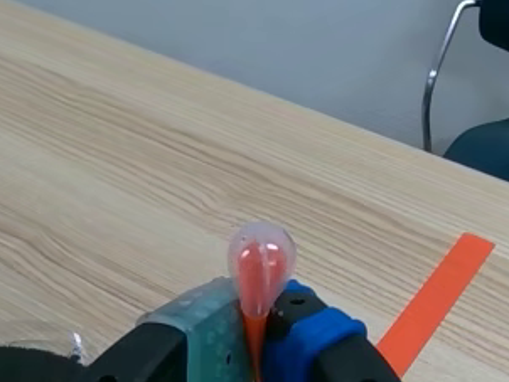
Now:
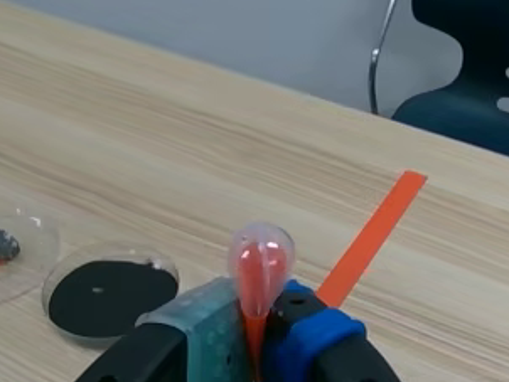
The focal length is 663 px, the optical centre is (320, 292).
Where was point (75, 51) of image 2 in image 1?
[50, 51]
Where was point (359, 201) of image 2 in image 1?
[393, 275]
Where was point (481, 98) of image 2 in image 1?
out of view
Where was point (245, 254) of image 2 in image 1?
moved
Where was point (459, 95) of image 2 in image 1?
out of view
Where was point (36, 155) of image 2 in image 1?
out of view
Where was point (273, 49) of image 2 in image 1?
[315, 67]
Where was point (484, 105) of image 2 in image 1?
out of view
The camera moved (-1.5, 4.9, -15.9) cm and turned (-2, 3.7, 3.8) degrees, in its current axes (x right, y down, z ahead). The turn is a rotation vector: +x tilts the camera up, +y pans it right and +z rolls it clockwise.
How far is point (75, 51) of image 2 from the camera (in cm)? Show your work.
Match in image 1: (50, 51)
Lens distortion: small
Without the rotation = (50, 51) rotated by (2, -3.7, -3.8) degrees = (-22, 38)
Disparity in x = -22 − 75 = -97 px
Pixels from centre = -22 − 320 = -342 px
Depth = (focal length × move right − pixels from centre × move ahead) ÷ disparity = (663 × (-1.5) − (-342) × (-15.9)) ÷ (-97) = (-994.5 − 5437.8) ÷ (-97) = -6432.3 ÷ (-97) = 66.3 cm
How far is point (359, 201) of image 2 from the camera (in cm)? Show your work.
Match in image 1: (393, 275)
Lens distortion: small
Without the rotation = (393, 275) rotated by (2, -3.7, -3.8) degrees = (348, 249)
Disparity in y = 249 − 201 = 48 px
Pixels from centre = 249 − 292 = -43 px
Depth = (focal length × move down − pixels from centre × move ahead) ÷ disparity = (663 × 4.9 − (-43) × (-15.9)) ÷ 48 = (3248.7 − 683.7) ÷ 48 = 2565 ÷ 48 = 53.4 cm
